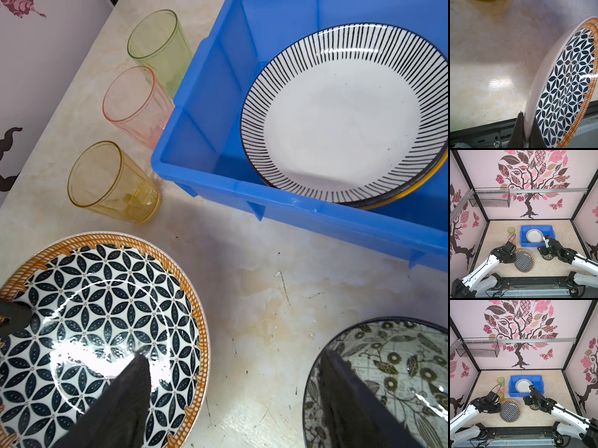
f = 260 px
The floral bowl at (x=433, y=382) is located 16.5 cm from the end effector's fingertips.
